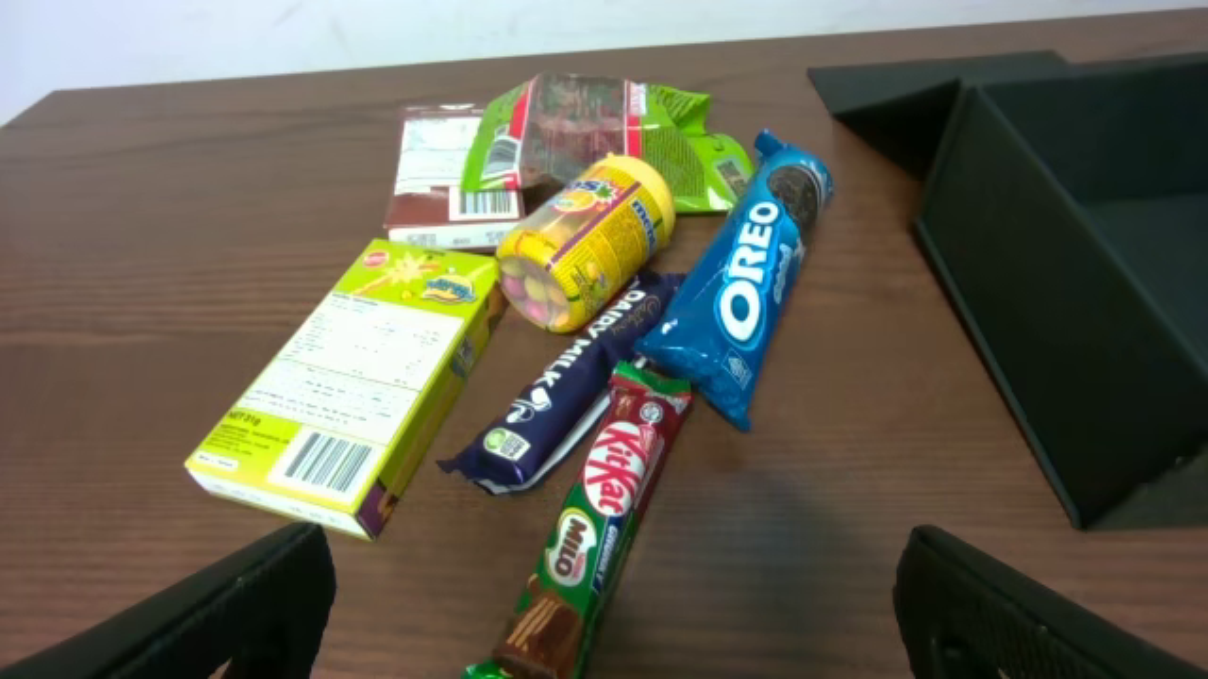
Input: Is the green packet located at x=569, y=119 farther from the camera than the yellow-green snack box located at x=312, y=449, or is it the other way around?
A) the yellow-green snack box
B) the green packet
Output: B
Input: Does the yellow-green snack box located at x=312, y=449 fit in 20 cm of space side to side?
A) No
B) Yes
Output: B
